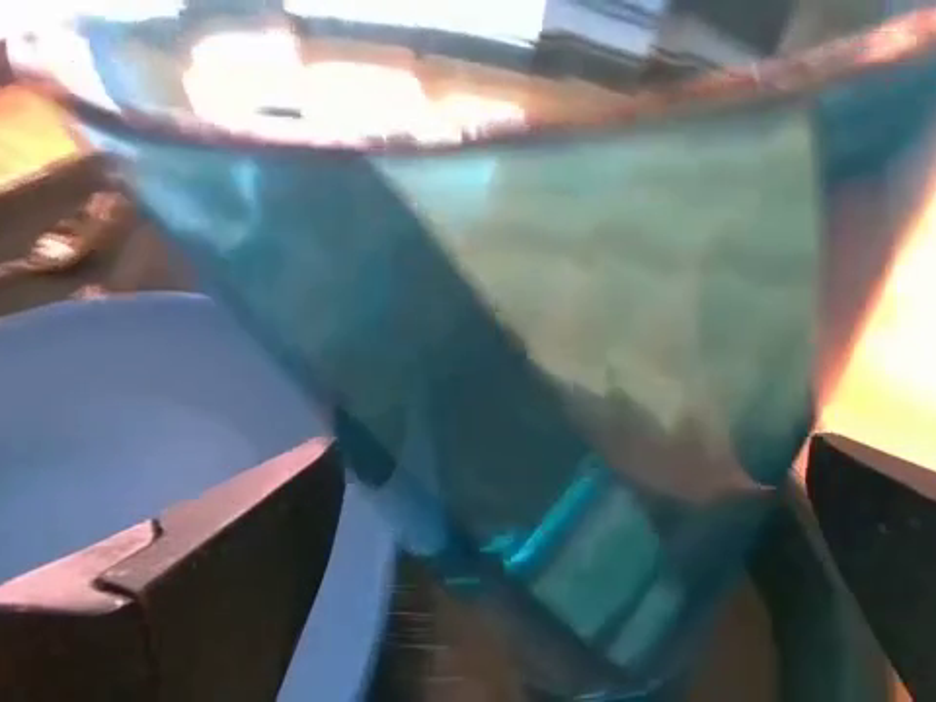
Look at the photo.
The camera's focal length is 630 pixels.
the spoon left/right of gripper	Left
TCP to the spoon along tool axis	22.5 cm
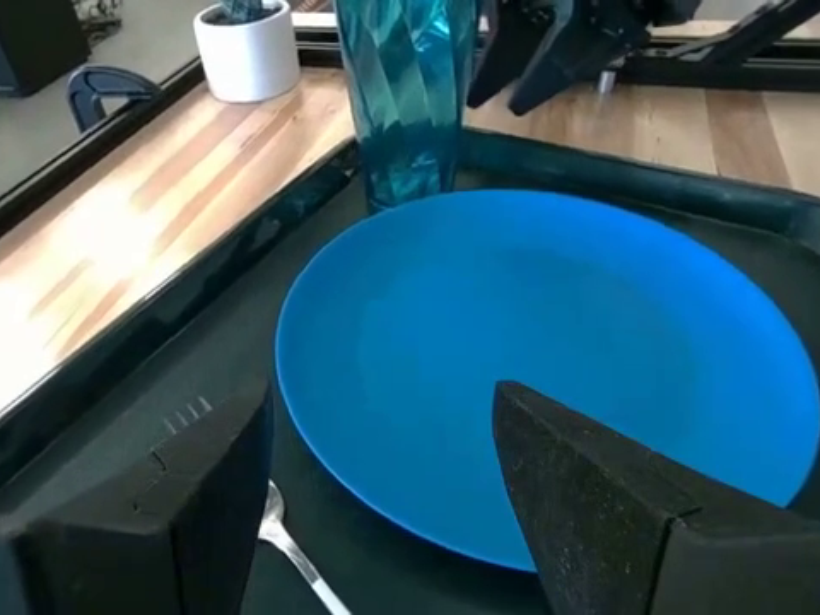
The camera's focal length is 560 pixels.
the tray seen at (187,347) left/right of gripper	Left
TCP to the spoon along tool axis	8.9 cm
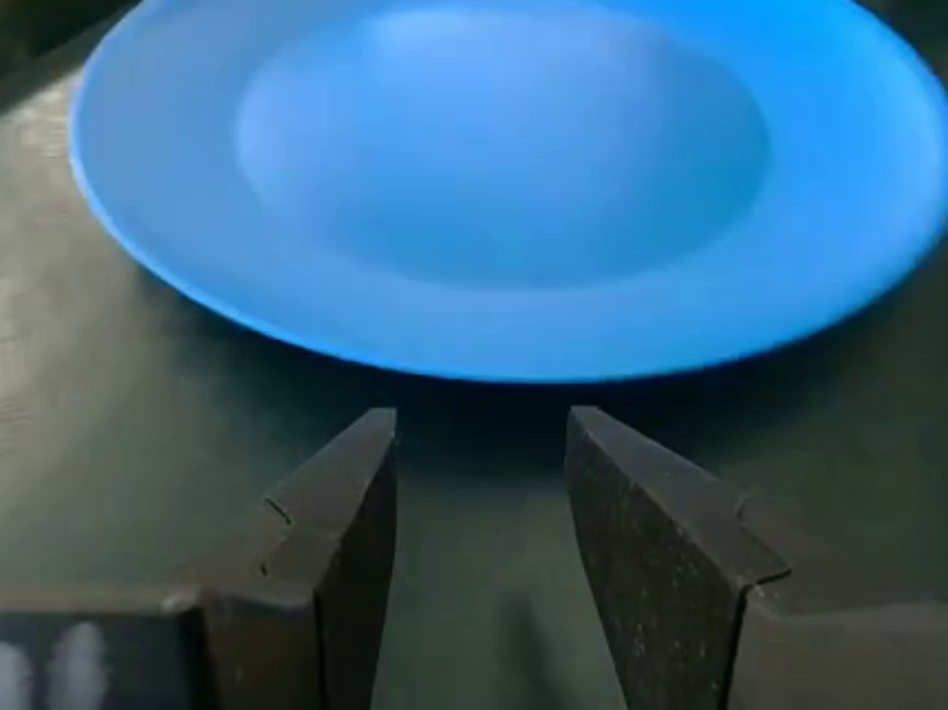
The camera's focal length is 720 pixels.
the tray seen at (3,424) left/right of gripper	Left
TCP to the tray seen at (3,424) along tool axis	4.1 cm
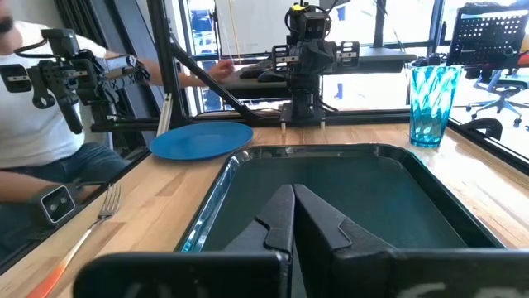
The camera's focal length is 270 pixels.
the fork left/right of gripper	Left
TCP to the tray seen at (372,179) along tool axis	31.5 cm
